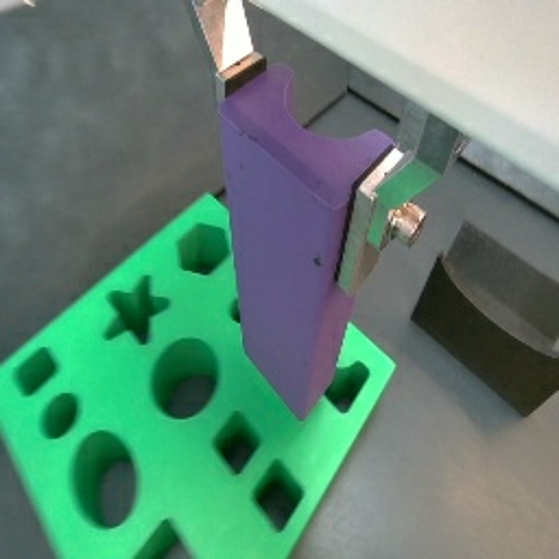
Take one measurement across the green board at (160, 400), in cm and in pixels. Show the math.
True size ≈ 22.6 cm
Edge pixels: (65, 313), (302, 529)
Size in the image = √((302 - 65)² + (529 - 313)²) = 321 px
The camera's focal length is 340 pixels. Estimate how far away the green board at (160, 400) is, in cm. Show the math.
Depth = focal length × true size / size in the image = 340 × 22.6 / 321 = 23.9 cm
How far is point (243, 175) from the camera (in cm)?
13.8
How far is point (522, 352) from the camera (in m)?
0.28
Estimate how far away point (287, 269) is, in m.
0.14
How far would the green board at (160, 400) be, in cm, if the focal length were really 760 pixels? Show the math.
Depth = focal length × true size / size in the image = 760 × 22.6 / 321 = 53.5 cm
